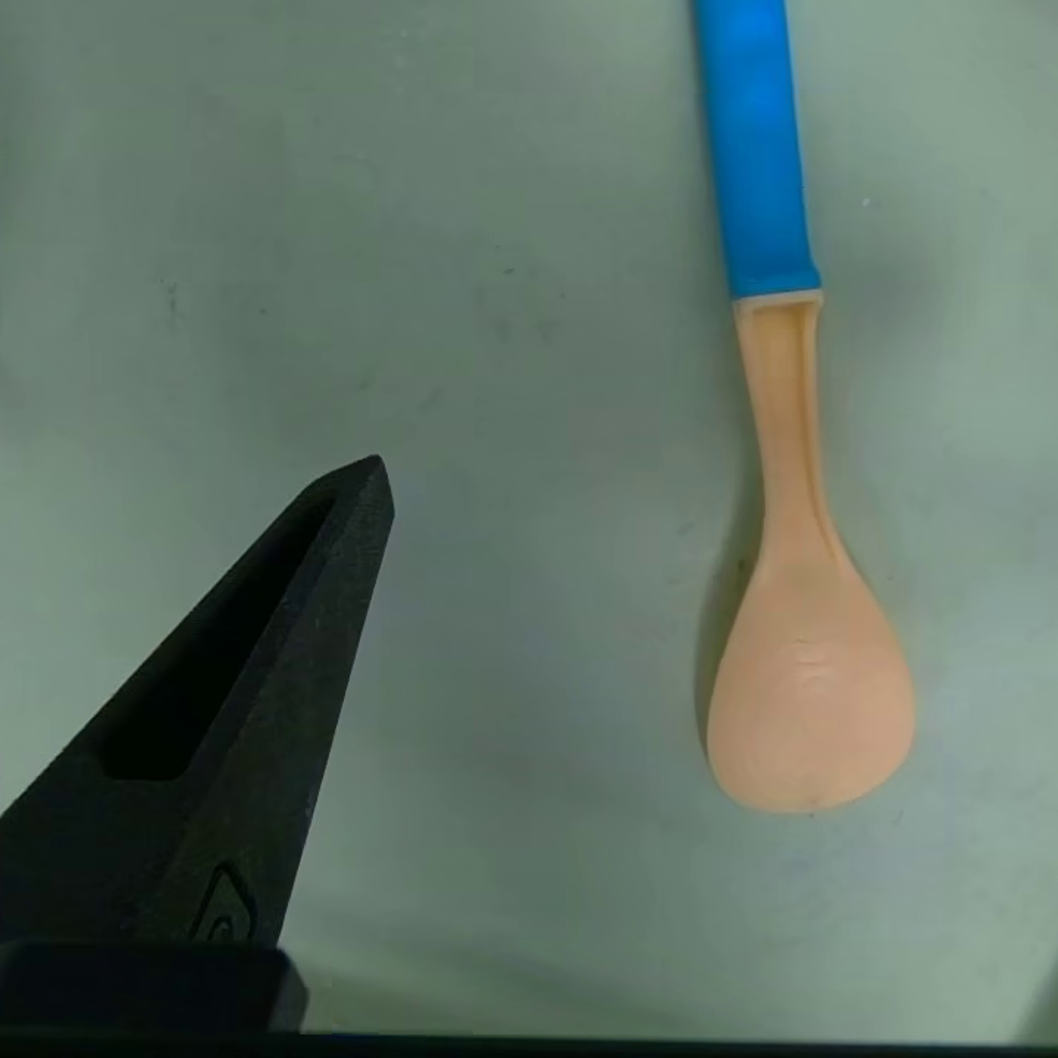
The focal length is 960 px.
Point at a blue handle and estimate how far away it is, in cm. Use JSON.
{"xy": [756, 115], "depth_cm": 15.4}
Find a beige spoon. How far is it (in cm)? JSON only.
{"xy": [814, 695], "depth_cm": 17.6}
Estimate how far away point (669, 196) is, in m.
0.166
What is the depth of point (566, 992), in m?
0.199
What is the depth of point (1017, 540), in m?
0.186
